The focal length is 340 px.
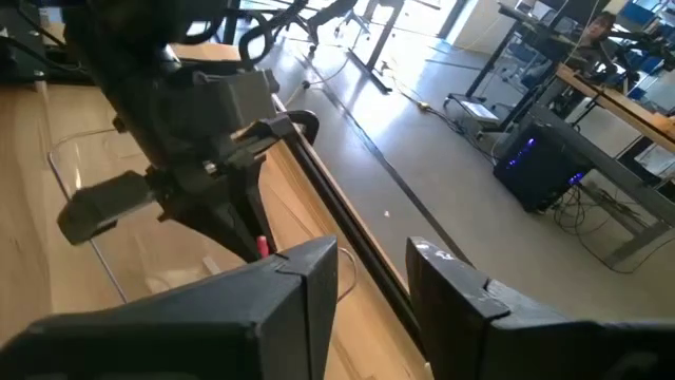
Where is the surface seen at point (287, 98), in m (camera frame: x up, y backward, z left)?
(0.607, -2.279, 0.379)

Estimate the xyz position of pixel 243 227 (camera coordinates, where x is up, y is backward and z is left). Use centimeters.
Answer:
(-2.8, -25.7, 7.6)

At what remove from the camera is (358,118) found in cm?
245.8

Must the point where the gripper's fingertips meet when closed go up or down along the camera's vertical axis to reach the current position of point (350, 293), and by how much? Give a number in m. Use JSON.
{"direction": "down", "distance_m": 0.108}

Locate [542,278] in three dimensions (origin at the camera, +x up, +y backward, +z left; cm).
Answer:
(-51.6, -197.5, -115.7)

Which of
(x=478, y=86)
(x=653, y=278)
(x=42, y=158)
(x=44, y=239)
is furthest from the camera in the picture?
(x=478, y=86)

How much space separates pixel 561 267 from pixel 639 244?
0.999m

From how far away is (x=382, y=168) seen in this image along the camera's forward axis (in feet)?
6.989

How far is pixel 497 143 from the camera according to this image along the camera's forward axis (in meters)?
3.010

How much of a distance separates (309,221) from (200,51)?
0.421 metres

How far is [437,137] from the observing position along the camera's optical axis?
272.0 centimetres

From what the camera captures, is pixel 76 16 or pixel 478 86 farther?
pixel 478 86

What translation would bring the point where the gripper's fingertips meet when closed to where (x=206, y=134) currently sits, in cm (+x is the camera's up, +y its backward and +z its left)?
(5.4, -11.1, 10.0)

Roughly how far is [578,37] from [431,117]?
1.196 metres

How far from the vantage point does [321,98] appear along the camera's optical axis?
2.456 metres

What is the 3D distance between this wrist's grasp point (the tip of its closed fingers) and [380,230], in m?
1.642

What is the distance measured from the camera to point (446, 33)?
4515mm

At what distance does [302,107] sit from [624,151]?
2.284m

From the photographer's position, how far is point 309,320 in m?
0.064

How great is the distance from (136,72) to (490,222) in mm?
2262

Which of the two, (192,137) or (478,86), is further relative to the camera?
(478,86)

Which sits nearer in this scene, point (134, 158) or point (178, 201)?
point (178, 201)

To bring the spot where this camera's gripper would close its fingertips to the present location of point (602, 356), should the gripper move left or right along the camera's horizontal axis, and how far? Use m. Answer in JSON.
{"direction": "right", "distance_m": 0.017}

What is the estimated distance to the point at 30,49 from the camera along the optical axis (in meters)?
0.439

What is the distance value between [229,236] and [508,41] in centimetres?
335.8

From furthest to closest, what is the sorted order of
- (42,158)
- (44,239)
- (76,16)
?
1. (42,158)
2. (44,239)
3. (76,16)

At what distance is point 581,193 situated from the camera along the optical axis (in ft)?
9.568
